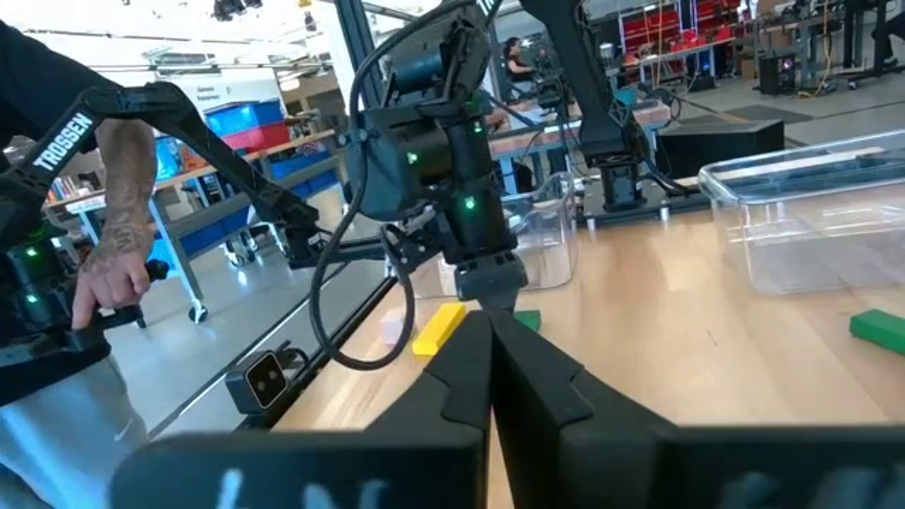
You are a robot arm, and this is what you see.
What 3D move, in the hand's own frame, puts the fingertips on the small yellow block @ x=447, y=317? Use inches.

It's 0.5 inches to the left, 7.7 inches down and 14.0 inches forward in the gripper's frame.

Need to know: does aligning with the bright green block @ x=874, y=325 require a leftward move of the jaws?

no

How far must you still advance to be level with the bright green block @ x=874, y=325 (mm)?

192 millimeters ahead.

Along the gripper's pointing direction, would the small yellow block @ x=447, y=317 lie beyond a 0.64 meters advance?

no

